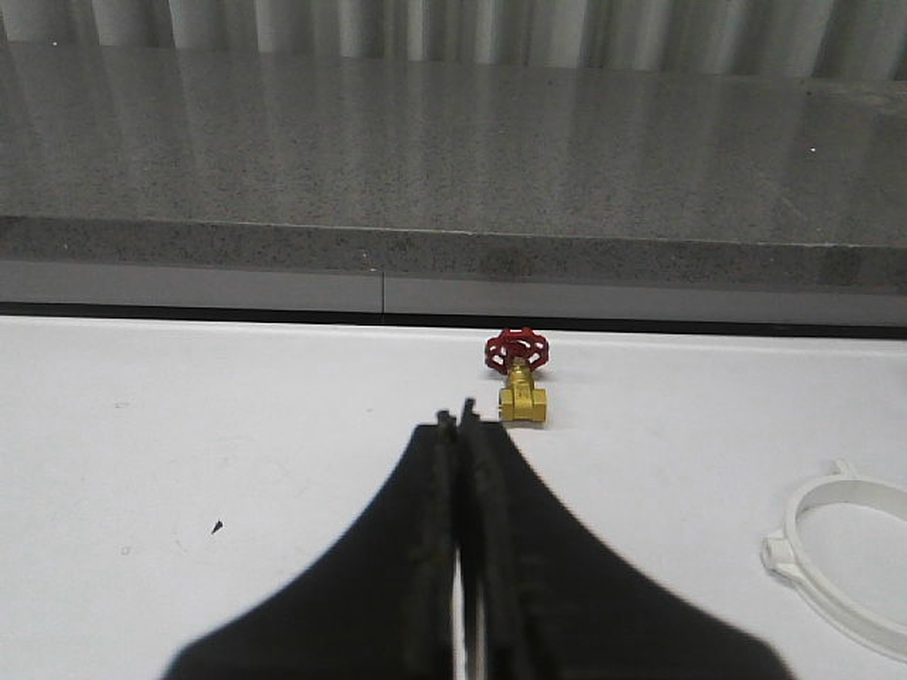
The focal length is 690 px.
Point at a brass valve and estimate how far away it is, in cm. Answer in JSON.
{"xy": [515, 353], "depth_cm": 55.5}
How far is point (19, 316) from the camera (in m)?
0.621
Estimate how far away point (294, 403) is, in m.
0.535
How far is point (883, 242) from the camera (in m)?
0.598
